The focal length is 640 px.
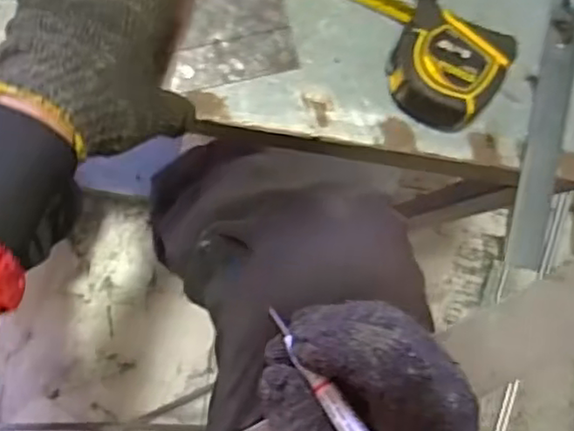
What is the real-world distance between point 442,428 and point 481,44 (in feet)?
0.931

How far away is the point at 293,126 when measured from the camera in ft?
1.511

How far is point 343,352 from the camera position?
26.0cm

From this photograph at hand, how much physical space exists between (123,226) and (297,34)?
0.568 meters

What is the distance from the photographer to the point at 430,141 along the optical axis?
47.9 centimetres

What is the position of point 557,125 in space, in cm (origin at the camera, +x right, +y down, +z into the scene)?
(18.7, -6.2, 49.1)

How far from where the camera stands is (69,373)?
0.913 metres

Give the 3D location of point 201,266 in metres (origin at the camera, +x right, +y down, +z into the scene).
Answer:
(-0.063, 0.037, 0.449)

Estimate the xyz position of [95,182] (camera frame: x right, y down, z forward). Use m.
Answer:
(-0.251, -0.042, 0.805)

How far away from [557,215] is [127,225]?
69.8 centimetres

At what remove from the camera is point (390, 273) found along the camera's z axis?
379 millimetres

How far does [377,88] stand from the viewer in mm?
473

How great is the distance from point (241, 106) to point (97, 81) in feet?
0.444

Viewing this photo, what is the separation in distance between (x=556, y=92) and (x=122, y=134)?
319 mm

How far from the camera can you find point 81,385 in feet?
3.000

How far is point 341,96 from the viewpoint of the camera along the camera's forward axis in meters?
0.468

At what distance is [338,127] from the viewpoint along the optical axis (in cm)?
46.5
